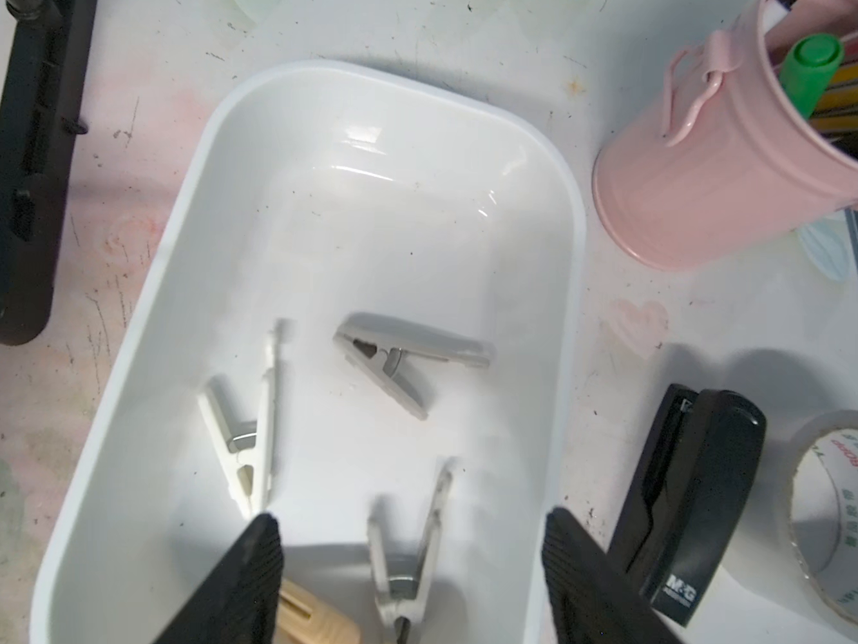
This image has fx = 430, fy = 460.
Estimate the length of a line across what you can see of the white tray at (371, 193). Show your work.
True size ≈ 16.4 cm
Edges: (120, 350), (566, 403)
Size in pixels = √((566 - 120)² + (403 - 350)²) = 449 px
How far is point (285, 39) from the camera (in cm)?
26.7
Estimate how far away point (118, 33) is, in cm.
25.5
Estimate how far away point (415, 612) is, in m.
0.194
